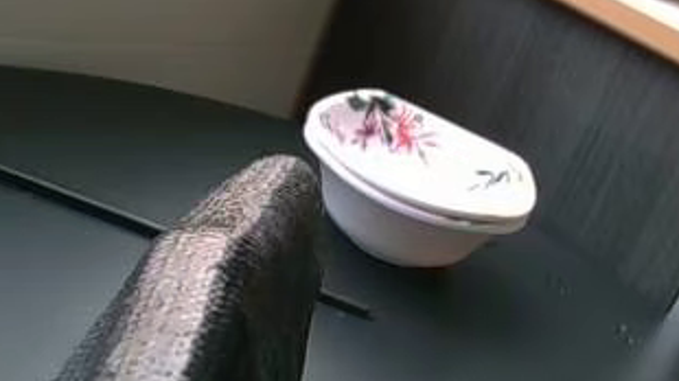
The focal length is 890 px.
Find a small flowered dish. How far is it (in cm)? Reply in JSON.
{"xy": [404, 149], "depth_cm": 57.0}
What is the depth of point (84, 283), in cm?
37.5
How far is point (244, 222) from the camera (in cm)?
8.0
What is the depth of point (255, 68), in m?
0.766
